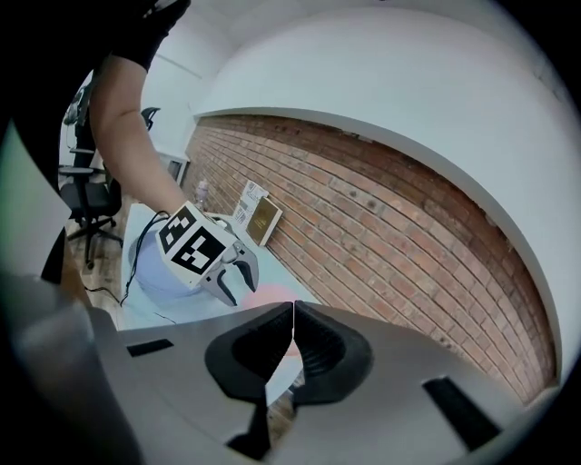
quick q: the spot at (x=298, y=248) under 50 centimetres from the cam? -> nope
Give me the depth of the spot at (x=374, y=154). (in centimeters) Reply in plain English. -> I'd say 49.1 centimetres.
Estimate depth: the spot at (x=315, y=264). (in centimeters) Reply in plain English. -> I'd say 63.2 centimetres.
